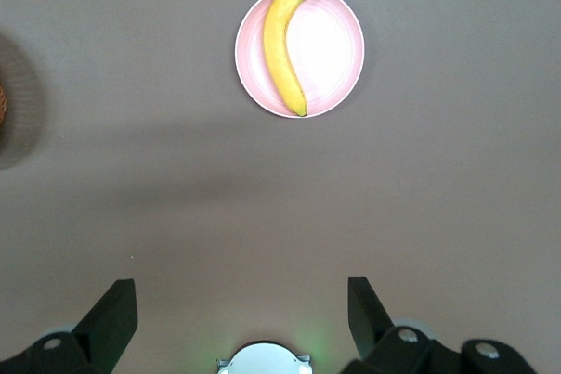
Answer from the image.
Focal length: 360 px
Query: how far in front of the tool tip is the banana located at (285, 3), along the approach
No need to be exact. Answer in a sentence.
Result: The remaining forward travel before the fingers are even with the banana located at (285, 3) is 37 centimeters.
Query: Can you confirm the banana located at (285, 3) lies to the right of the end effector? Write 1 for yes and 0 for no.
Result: 1
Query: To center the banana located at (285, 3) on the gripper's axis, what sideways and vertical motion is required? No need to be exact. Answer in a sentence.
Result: To line the gripper up with the banana located at (285, 3) in its own frame, it should move 4 centimeters to the right and 23 centimeters up.
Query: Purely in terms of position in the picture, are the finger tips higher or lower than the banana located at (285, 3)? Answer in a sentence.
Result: The finger tips are lower in the picture.
